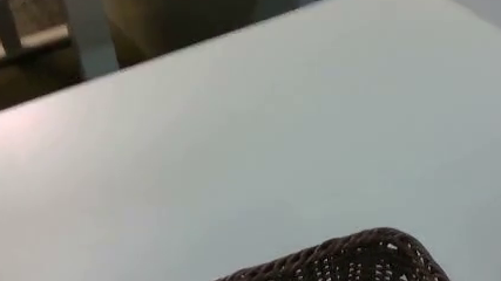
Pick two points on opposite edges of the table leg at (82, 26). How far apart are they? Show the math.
Actual size ≈ 6.2 cm
Endpoints: (70, 30), (106, 21)
Size in the image = √((106 − 70)² + (30 − 21)²) = 37 px
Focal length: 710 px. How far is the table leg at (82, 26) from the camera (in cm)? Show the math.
Depth = focal length × actual size / size in the image = 710 × 6.2 / 37 = 119.0 cm
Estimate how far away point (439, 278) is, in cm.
53.4
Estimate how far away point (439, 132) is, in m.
0.751
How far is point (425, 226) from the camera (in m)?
0.657
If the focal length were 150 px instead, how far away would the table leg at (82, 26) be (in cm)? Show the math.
Depth = focal length × actual size / size in the image = 150 × 6.2 / 37 = 25.1 cm
